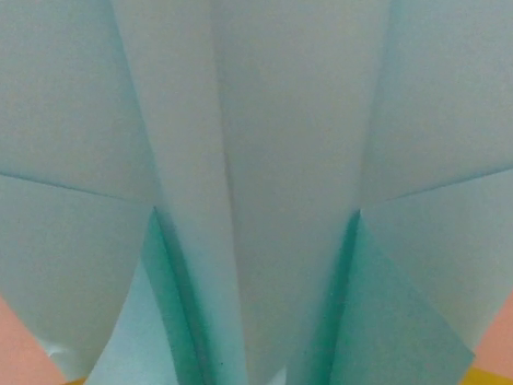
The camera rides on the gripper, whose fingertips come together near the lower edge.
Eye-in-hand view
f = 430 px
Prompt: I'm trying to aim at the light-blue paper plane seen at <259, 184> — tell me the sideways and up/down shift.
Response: 6 mm to the left, then 37 mm up

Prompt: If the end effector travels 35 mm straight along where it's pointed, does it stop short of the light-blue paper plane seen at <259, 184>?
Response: no

